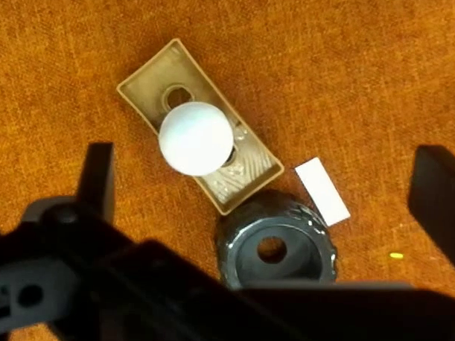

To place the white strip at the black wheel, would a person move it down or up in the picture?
Down
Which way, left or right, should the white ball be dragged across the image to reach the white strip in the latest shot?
Right
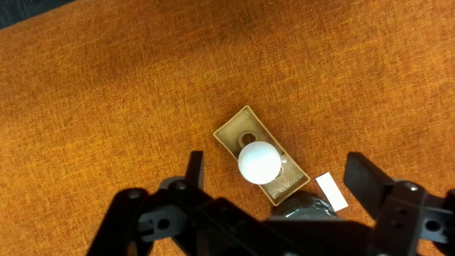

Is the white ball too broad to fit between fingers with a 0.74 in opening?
Yes
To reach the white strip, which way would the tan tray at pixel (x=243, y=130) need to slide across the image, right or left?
Right
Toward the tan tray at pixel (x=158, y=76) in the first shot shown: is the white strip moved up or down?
Up
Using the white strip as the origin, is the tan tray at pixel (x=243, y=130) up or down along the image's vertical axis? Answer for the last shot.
Up
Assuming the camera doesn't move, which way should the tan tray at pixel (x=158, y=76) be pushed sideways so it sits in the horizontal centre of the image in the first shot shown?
Right
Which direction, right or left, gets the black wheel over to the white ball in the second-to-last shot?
Left
